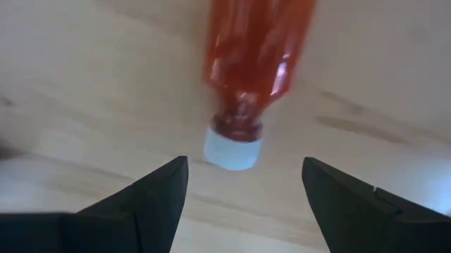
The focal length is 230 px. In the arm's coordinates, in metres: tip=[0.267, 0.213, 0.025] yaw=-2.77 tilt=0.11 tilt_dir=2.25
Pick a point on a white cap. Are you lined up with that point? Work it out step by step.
White cap: pixel (232, 154)
Spot straight below the gripper: (246, 159)
Error right in the picture ≈ -0.006 m
Error up in the picture ≈ 0.003 m
Picture right, in the arm's axes = (cos(yaw), sin(yaw)) = (cos(-2.77), sin(-2.77)) = (-0.932, -0.363)
Picture up, in the arm's axes = (-sin(yaw), cos(yaw)) = (0.363, -0.932)
Move = error right × picture right + error up × picture up = -0.006 × (-0.932, -0.363) + 0.003 × (0.363, -0.932) = (0.007, -0.001) m
New position = tip + move = (0.267, 0.213) + (0.007, -0.001) = (0.274, 0.212) m
Length of the move = √(0.007² + (-0.001)²) = 0.007 m
Lined up (within 0.02 m)? 0.007 < 0.02, so yes
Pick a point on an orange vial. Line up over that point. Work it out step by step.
Orange vial: pixel (258, 27)
Spot straight below the gripper: (246, 159)
Error right in the picture ≈ 0.003 m
Error up in the picture ≈ 0.060 m
Picture right, in the arm's axes = (cos(yaw), sin(yaw)) = (cos(-2.77), sin(-2.77)) = (-0.932, -0.363)
Picture up, in the arm's axes = (-sin(yaw), cos(yaw)) = (0.363, -0.932)
Move = error right × picture right + error up × picture up = 0.003 × (-0.932, -0.363) + 0.060 × (0.363, -0.932) = (0.019, -0.057) m
New position = tip + move = (0.267, 0.213) + (0.019, -0.057) = (0.286, 0.156) m
Length of the move = √(0.019² + (-0.057)²) = 0.060 m
Lined up before moving (within 0.02 m)? 0.060 ≥ 0.02, so no
